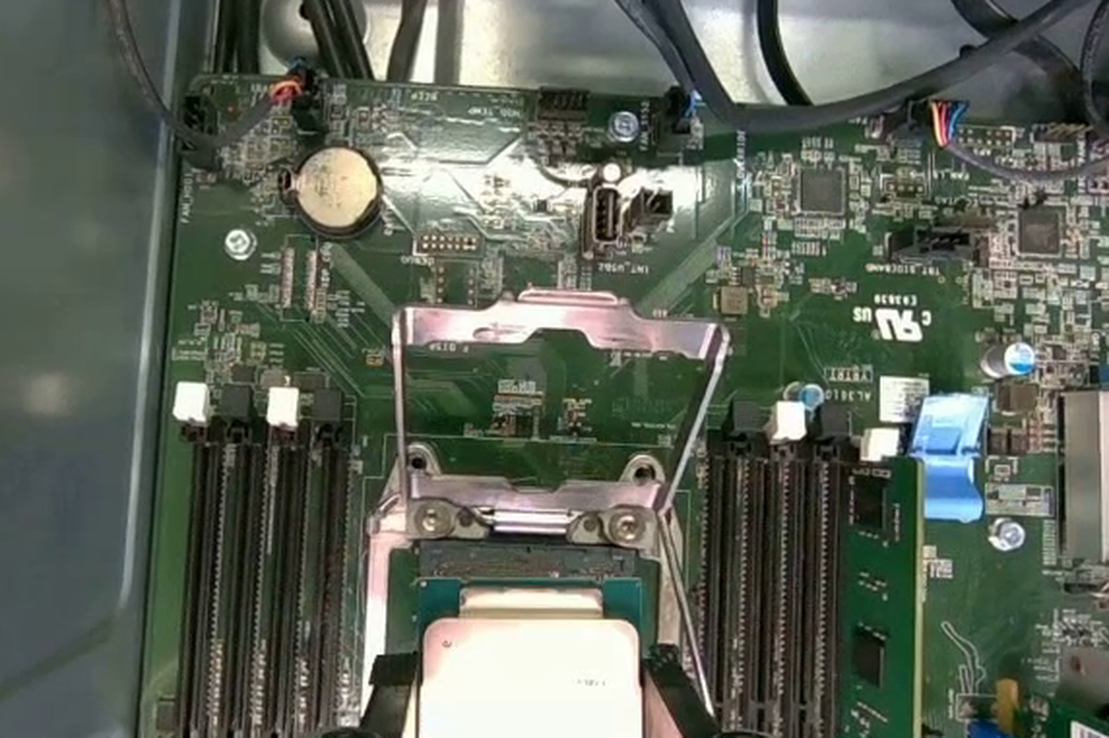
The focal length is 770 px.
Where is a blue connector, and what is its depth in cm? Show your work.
Position in the image: (947, 436)
Edges: (944, 519), (949, 393)
Size in pixels = sqrt((949 - 944)**2 + (519 - 393)**2) = 126 px
True size ~ 3.1 cm
Depth = focal length * true size / size in pixels = 770 * 3.1 / 126 = 18.9 cm
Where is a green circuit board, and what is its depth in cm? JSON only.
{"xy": [774, 245], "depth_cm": 19.5}
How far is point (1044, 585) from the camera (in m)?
0.190
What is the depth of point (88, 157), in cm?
15.0
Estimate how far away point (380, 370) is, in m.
0.189
